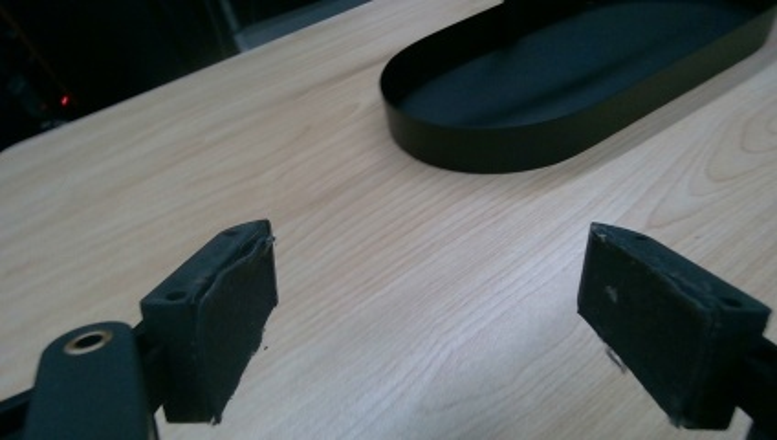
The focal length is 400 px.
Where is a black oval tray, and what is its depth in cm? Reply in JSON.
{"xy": [530, 79], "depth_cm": 29.0}
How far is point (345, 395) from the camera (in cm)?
15.0
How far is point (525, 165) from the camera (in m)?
0.218
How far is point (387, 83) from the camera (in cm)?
27.9
